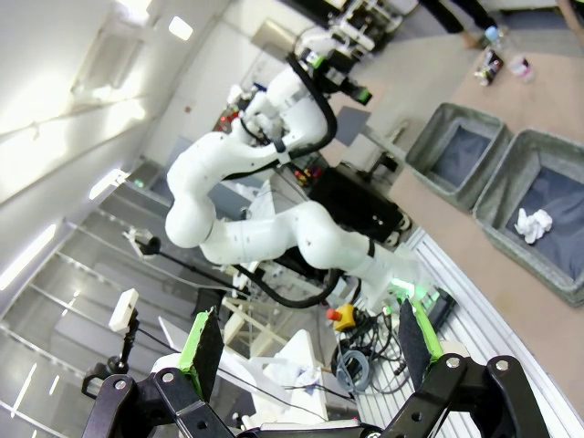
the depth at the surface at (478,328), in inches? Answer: 26.9 inches
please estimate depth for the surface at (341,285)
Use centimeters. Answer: 257.1 centimeters
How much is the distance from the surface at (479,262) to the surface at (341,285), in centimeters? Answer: 199.6 centimeters
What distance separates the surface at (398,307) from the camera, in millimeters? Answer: 913 millimeters
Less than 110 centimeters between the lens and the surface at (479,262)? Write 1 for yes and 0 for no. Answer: 1
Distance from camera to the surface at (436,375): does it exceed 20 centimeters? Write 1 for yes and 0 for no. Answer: 0
